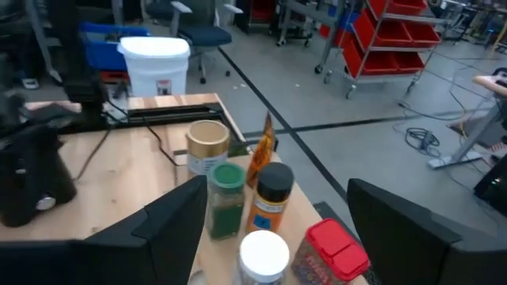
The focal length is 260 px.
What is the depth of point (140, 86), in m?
1.75
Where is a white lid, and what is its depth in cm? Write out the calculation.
Location: (264, 256)
Opposite edges: (240, 256), (289, 256)
Size in pixels = 289 - 240 = 49 px
Physical size ≈ 4.5 cm
Distance from the camera = focal length × physical size / size in pixels = 260 × 4.5 / 49 = 23.9 cm
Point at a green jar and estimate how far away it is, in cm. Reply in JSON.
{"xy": [226, 175], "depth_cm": 30.2}
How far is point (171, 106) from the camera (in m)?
0.85
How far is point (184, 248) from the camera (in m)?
0.08
